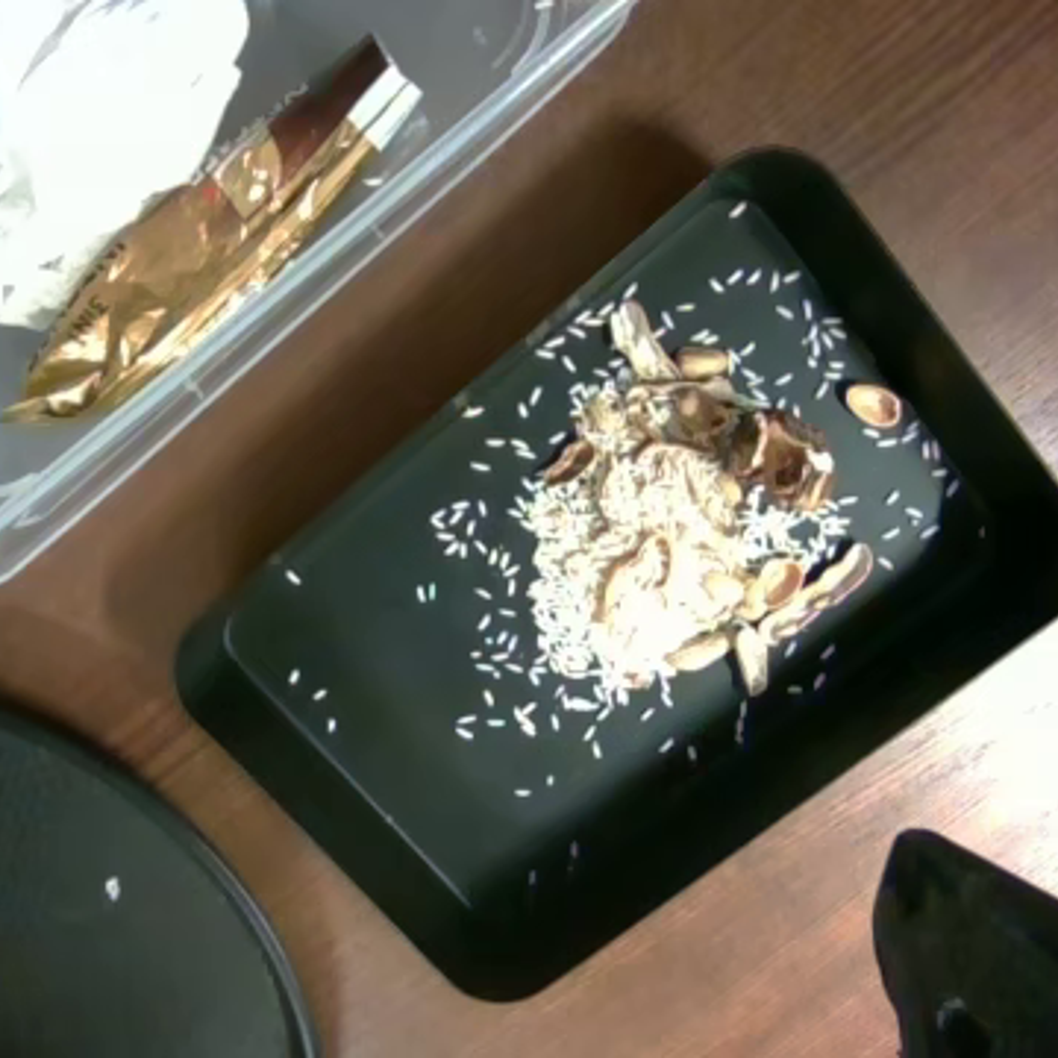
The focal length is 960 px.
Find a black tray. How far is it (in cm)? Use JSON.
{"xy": [515, 839], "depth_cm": 38.2}
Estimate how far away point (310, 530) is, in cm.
34.8
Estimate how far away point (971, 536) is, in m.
0.35
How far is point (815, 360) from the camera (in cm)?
33.7
